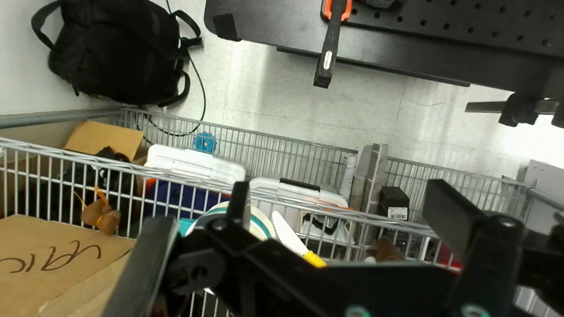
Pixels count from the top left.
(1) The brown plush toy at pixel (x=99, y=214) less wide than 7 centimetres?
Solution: Yes.
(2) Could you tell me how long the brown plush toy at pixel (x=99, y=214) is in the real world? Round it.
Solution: 6 centimetres.
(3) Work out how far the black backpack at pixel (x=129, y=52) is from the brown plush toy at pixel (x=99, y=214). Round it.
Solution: 61 centimetres.
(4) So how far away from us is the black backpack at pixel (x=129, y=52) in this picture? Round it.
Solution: 94 centimetres.
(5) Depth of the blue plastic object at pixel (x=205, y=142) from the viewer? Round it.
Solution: 121 centimetres.
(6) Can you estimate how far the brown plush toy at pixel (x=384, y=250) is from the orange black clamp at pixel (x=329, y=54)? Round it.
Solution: 27 centimetres.
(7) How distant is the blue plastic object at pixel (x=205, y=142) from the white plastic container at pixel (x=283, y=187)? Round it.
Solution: 44 centimetres.
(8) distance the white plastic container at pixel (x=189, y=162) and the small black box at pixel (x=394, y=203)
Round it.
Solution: 60 centimetres.
